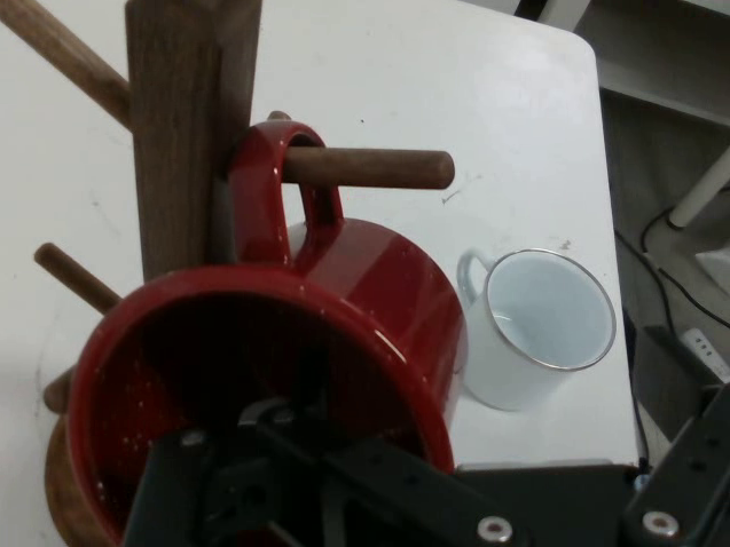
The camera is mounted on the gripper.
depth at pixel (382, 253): 19.6cm
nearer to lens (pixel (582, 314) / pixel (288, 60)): pixel (582, 314)
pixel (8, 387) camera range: 38.7cm
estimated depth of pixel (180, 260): 20.8cm
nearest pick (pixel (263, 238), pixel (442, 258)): pixel (263, 238)
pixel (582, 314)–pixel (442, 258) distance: 11.4cm
